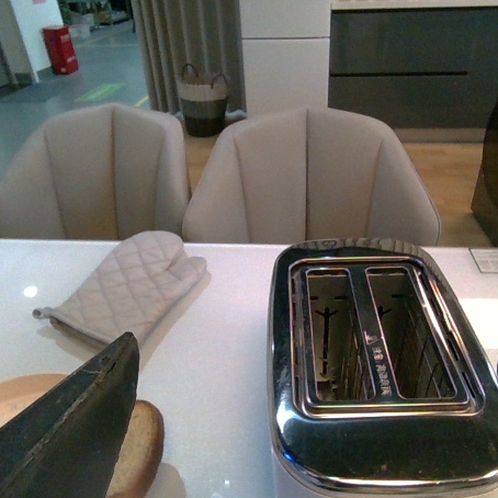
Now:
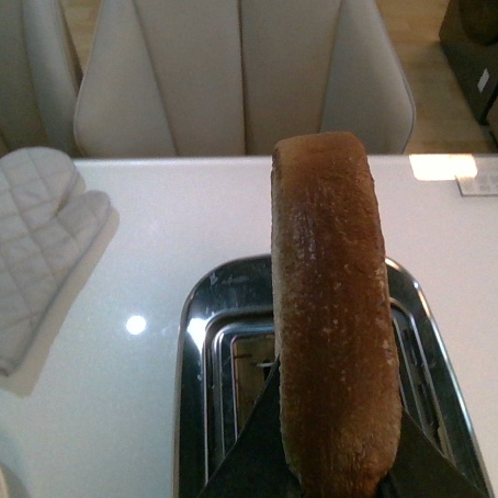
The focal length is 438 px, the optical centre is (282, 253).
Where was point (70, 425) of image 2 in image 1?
[165, 400]
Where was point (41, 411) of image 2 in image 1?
[143, 390]
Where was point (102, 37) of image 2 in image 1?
[211, 167]
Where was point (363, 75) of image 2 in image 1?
[397, 195]
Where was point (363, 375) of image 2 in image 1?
on the gripper
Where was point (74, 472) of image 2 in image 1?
[165, 431]
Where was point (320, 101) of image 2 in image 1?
[365, 217]
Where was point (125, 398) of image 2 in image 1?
[208, 387]
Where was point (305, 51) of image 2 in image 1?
[353, 180]
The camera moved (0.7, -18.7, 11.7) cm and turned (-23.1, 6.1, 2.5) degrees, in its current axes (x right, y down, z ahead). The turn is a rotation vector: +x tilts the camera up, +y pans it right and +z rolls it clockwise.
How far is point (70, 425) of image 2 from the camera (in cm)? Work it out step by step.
Same point in image 1: (165, 400)
Lens distortion: small
Without the rotation = (165, 400) rotated by (23.1, -6.1, -2.5) degrees = (123, 226)
Parallax in y = 226 − 425 = -199 px
Pixels from centre = 226 − 253 = -27 px
Depth = (focal length × move down − pixels from centre × move ahead) / parallax = (438 × (-18.7) − (-27) × 11.7) / (-199) = (-8190.6 − (-315.9)) / (-199) = -7874.7 / (-199) = 39.6 cm
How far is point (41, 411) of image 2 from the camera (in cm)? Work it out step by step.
Same point in image 1: (143, 390)
Lens distortion: small
Without the rotation = (143, 390) rotated by (23.1, -6.1, -2.5) degrees = (99, 218)
Parallax in y = 218 − 411 = -193 px
Pixels from centre = 218 − 253 = -35 px
Depth = (focal length × move down − pixels from centre × move ahead) / parallax = (438 × (-18.7) − (-35) × 11.7) / (-193) = (-8190.6 − (-409.5)) / (-193) = -7781.1 / (-193) = 40.3 cm
